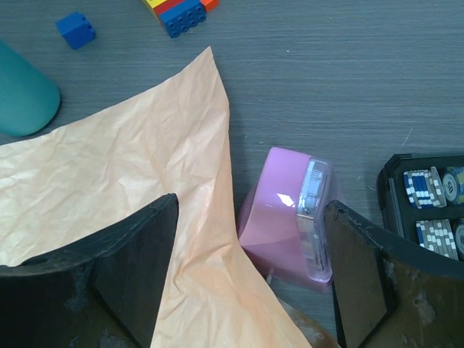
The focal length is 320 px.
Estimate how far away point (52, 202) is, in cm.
41.0
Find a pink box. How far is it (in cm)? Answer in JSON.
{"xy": [280, 214], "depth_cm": 18.0}
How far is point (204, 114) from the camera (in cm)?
39.4
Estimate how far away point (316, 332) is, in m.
0.323
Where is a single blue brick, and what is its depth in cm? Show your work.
Location: (76, 30)
Edges: (63, 38), (89, 21)
Size in the image = sqrt((89 - 63)^2 + (38 - 21)^2) = 31 px
True size ≈ 4.6 cm
Depth = focal length * true size / size in the image = 320 * 4.6 / 31 = 47.5 cm
